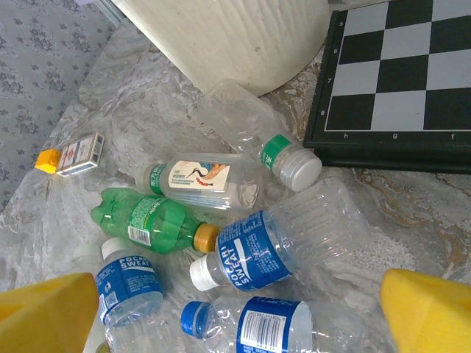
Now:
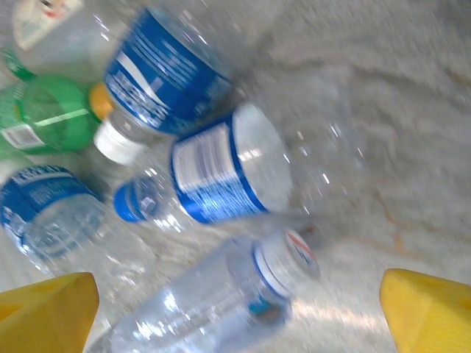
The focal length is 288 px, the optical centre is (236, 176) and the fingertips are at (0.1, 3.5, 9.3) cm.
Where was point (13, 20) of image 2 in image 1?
[173, 169]
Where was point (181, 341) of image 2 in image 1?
out of view
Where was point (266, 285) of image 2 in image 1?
out of view
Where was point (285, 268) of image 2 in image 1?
out of view
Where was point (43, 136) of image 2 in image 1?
[152, 241]
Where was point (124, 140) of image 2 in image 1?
[210, 279]
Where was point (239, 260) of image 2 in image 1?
out of view
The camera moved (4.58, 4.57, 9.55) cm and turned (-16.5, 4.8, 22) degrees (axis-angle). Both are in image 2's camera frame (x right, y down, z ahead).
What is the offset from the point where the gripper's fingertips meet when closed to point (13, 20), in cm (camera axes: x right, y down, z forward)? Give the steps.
Match in image 1: (173, 169)
Lens distortion: small
Corrected for the turn = (173, 169) rotated by (16.5, -4.8, -22) degrees = (130, 115)
Disparity in x = 130 − 13 = 117 px
Pixels from centre = 130 − 236 = -106 px
Depth = (focal length × move right − pixels from centre × move ahead) / disparity = (288 × 4.58 − (-106) × 9.55) / 117 = (1319.04 − (-1012.3)) / 117 = 2331.34 / 117 = 19.9 cm
Right of the camera ≈ -15.5 cm
Down from the camera ≈ -10.9 cm
Offset = (right, down, depth) − fingertips = (-15.5, -10.9, 19.9) − (0.1, 3.5, 9.3) = (-15.6, -14.4, 10.6) cm
Between the fingers? no
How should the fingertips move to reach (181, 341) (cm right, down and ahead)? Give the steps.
Match in image 1: out of view, so can't triangulate
Depth by eye ≈ 15.1 cm
Right of the camera = (x − centre x) × depth / focal length = (181 − 236) × 15.1 / 288 = -2.9 cm
Down from the camera = (y − centre y) × depth / focal length = (341 − 176) × 15.1 / 288 = 8.7 cm
Offset = (right, down, depth) − fingertips = (-2.9, 8.7, 15.1) − (0.1, 3.5, 9.3) = (-3.0, 5.2, 5.8) cm
Between the fingers? no
